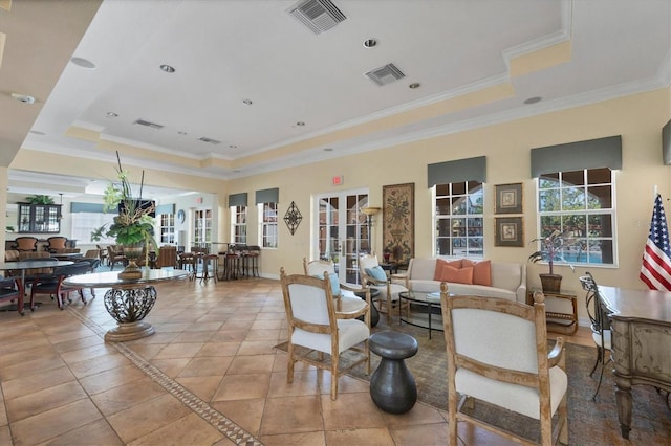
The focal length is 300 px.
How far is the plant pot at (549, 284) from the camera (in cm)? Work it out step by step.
Edges: (539, 278), (562, 278)
Physical span ≈ 31.4 cm
Apparent span = 562 − 539 = 23 px
Depth = focal length × physical span ÷ apparent span = 300 × 31.4 ÷ 23 = 409.6 cm
